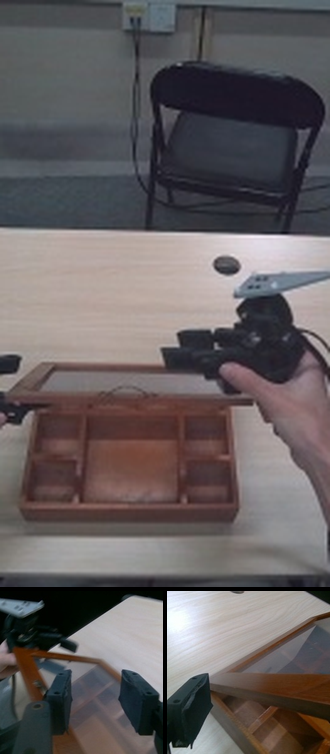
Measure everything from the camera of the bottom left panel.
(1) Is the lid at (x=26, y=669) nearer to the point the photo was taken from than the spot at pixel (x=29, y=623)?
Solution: Yes
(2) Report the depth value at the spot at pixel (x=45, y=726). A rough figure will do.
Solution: 6 cm
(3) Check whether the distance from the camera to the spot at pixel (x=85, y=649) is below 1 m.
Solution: Yes
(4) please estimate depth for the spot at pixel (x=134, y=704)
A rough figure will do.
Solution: 8 cm
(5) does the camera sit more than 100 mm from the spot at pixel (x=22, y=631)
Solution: Yes
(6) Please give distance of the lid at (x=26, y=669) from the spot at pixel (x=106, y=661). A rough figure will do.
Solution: 26 cm
